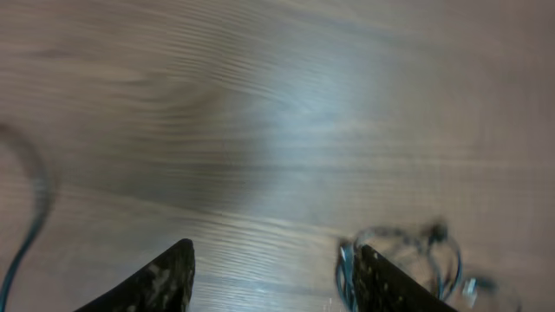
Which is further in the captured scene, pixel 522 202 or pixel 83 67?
pixel 522 202

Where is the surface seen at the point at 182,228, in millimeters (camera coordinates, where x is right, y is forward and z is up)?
(-98, 288, -74)

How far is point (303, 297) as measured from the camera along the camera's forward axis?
0.316 meters

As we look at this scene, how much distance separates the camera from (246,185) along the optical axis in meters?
0.290

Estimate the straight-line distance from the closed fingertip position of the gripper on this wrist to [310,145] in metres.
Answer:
0.204

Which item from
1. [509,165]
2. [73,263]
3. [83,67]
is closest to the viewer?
[83,67]

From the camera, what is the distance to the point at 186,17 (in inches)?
10.24

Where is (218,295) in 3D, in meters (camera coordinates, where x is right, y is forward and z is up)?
(-0.065, 0.303, -0.150)

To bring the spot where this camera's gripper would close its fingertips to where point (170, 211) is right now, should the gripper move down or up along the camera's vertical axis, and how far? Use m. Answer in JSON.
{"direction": "down", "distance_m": 0.021}

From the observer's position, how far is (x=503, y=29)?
0.976 ft

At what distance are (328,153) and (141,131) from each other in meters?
0.186

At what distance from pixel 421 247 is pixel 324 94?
0.210 m

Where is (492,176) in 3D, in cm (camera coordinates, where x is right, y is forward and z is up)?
(24.8, 32.2, -2.3)

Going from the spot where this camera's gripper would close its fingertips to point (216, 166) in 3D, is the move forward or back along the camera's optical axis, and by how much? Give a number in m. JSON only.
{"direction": "forward", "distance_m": 0.188}

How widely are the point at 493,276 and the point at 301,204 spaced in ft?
0.862

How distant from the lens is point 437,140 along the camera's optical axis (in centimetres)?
30.8

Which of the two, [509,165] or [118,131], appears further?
[509,165]

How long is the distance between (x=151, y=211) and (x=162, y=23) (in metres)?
0.181

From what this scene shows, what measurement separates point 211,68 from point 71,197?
0.604ft

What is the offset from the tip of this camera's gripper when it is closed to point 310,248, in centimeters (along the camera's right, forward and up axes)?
(3.7, 21.3, -6.7)

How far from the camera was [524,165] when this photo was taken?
32.5 cm

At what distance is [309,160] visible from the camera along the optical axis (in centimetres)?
29.4

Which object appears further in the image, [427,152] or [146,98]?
[427,152]

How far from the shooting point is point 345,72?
28.5 cm

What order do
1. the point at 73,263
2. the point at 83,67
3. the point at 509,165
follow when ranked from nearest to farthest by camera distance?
the point at 83,67 < the point at 73,263 < the point at 509,165

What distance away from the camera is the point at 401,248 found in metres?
0.322

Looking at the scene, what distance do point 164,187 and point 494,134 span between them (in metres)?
0.364
